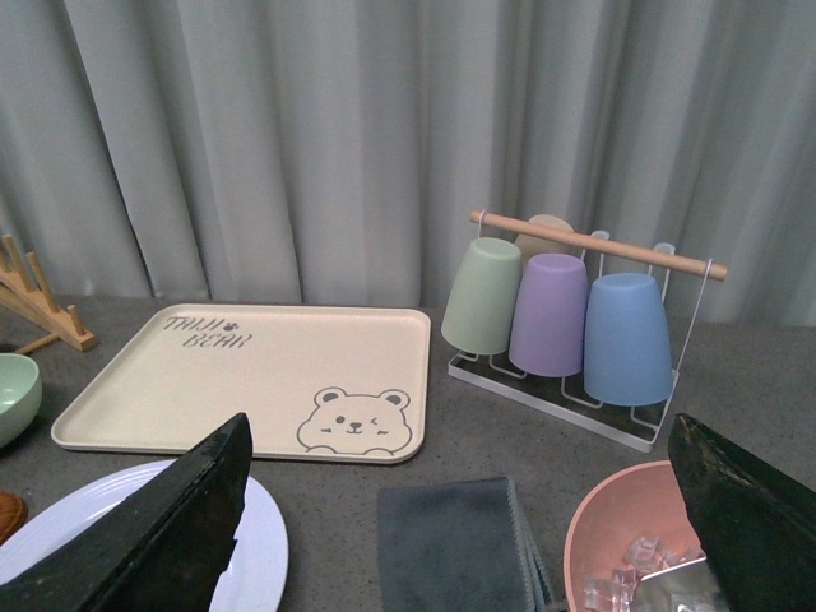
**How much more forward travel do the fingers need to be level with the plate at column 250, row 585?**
About 13.9 cm along the axis.

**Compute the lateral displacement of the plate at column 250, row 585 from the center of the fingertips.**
12.2 cm to the left, roughly.

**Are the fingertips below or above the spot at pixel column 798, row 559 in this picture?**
In the picture, the fingertips are above the spot at pixel column 798, row 559.

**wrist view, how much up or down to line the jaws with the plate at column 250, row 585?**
Looks like 28.2 cm down.

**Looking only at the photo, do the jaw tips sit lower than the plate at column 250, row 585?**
No.

